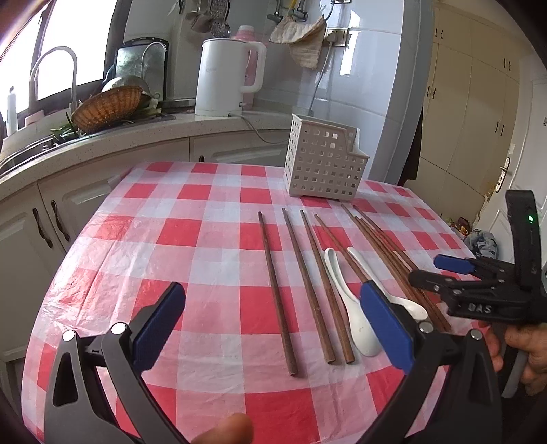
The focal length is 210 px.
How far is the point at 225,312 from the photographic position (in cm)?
19.0

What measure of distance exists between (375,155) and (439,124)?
1837 mm

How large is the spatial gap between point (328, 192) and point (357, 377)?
327mm

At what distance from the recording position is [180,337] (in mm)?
158

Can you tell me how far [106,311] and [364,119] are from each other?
2.495 ft

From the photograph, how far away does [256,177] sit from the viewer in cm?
45.0

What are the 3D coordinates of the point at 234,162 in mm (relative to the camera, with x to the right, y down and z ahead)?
(-124, -205, 661)

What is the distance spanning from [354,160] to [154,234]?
0.359 meters

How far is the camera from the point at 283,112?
0.792 m

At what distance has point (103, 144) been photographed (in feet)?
1.100

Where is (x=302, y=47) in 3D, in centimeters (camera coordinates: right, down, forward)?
(10.7, -63.3, 54.8)

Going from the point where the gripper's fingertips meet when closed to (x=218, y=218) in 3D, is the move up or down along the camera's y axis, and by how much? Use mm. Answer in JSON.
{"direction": "up", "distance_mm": 45}

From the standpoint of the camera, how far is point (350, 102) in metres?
0.585

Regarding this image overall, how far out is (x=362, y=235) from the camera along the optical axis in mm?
331

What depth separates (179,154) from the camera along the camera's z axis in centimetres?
51.5

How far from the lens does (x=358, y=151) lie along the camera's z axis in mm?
391

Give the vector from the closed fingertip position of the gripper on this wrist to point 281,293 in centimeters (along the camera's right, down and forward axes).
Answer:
(1.0, 4.0, 8.9)

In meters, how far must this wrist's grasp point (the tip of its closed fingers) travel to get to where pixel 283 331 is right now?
0.082

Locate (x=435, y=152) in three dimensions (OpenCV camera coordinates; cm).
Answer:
(170.5, -75.7, 163.4)

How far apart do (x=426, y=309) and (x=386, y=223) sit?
0.202 metres

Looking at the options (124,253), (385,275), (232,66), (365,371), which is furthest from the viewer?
(232,66)

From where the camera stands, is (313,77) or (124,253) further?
(313,77)

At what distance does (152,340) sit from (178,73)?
983 millimetres

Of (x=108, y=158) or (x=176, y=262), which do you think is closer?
(x=176, y=262)

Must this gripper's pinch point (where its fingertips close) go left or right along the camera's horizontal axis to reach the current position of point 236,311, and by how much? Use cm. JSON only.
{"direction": "left", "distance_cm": 3.5}

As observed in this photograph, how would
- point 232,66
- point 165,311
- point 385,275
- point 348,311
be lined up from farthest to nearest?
point 232,66 > point 385,275 > point 348,311 > point 165,311

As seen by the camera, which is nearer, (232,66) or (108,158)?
(108,158)
